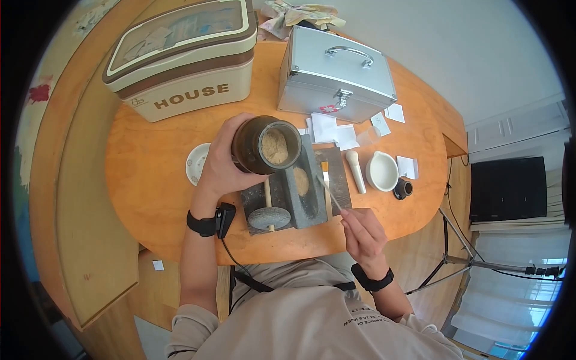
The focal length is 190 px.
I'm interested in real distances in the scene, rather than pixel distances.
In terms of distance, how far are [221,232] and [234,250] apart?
59mm

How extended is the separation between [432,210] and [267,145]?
0.612 metres

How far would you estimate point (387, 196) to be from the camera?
1.537ft

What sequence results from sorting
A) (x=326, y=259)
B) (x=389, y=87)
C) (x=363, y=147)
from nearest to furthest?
(x=389, y=87) < (x=363, y=147) < (x=326, y=259)

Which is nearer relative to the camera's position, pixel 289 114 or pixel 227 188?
pixel 227 188

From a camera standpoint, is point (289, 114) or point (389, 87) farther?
point (289, 114)

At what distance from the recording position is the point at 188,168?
0.340 meters

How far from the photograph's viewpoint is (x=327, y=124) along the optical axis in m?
0.422

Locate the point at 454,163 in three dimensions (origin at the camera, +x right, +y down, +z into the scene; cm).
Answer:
(190.4, -23.9, 158.1)

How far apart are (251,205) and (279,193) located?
0.061 metres

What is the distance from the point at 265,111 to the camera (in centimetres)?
41.1

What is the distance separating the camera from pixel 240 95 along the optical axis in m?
0.371

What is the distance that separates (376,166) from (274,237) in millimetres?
293

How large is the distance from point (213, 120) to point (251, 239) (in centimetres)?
28.3

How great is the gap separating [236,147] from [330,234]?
12.32 inches

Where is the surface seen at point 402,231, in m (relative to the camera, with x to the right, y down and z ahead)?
(0.323, 0.146, 0.472)

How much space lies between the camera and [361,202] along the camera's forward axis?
0.450m

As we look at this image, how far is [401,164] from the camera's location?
483 millimetres

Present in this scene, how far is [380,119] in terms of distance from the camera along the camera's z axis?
486 mm

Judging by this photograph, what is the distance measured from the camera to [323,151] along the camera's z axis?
39.3cm

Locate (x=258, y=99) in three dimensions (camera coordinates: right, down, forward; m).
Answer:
(-0.086, -0.202, 0.403)

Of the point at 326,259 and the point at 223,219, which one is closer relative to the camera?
the point at 223,219

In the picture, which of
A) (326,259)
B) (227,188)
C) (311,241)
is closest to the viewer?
(227,188)
